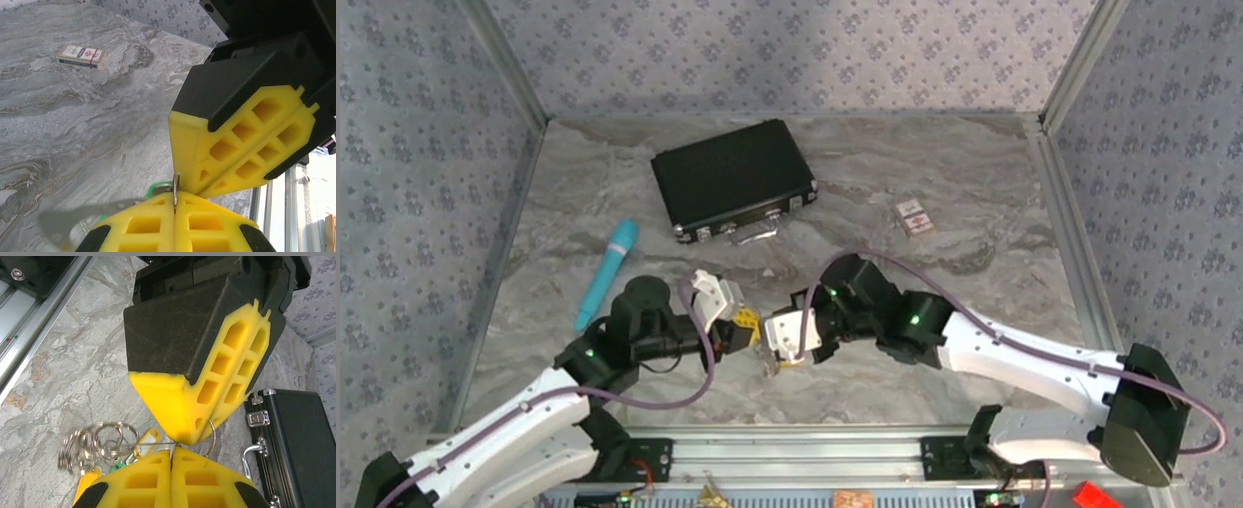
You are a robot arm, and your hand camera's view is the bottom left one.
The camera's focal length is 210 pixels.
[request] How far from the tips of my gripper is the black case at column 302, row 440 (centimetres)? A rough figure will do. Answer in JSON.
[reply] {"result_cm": 37}
